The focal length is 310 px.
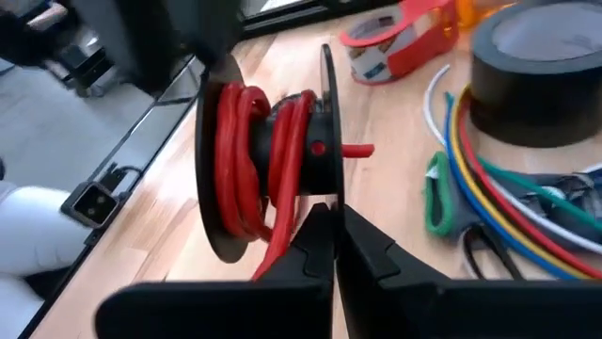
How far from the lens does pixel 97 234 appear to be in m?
0.386

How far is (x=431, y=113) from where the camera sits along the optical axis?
31.6 centimetres

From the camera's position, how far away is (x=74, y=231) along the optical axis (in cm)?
66.2

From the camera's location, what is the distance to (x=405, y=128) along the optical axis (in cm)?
31.6

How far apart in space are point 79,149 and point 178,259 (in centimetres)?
291.0

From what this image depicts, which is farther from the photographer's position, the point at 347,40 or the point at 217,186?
the point at 347,40

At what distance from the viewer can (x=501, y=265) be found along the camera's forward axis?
8.02 inches

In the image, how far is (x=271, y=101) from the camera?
1.469 feet

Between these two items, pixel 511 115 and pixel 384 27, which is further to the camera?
pixel 384 27

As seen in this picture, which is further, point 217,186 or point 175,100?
point 175,100

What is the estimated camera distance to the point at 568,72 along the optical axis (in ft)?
0.647

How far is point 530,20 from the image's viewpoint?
9.83 inches

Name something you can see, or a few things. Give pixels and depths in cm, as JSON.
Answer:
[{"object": "orange-red tape roll", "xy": [395, 42], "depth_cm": 33.9}, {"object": "black spool", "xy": [261, 143], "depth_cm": 10.5}, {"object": "black roll", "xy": [536, 79], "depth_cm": 20.8}]

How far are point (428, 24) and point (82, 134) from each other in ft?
10.715

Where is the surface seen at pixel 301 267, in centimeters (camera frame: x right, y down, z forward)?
(0.0, 2.1, 6.2)

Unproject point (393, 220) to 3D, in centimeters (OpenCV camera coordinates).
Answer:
(7.8, 4.4, 25.4)

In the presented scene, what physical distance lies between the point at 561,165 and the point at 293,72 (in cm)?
35.5

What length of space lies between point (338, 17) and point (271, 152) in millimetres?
524
